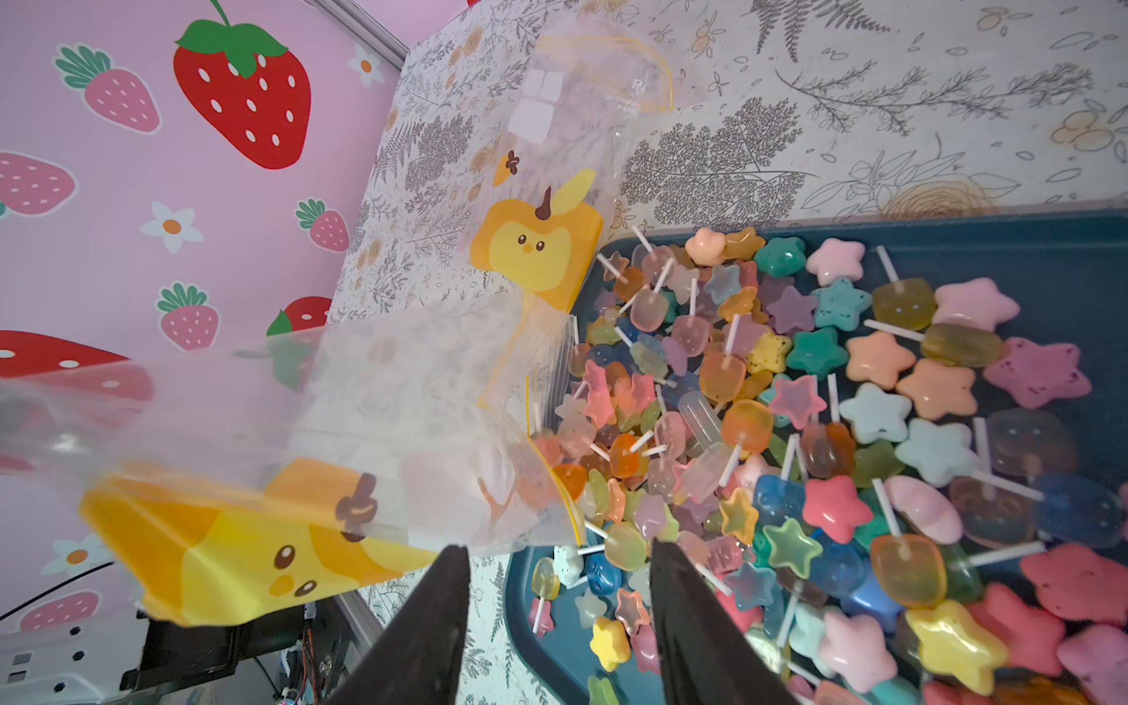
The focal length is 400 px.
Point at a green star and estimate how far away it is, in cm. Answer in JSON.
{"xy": [816, 356], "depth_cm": 18.2}
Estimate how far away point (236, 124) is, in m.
0.60
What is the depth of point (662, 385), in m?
0.23
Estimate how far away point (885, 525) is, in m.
0.15
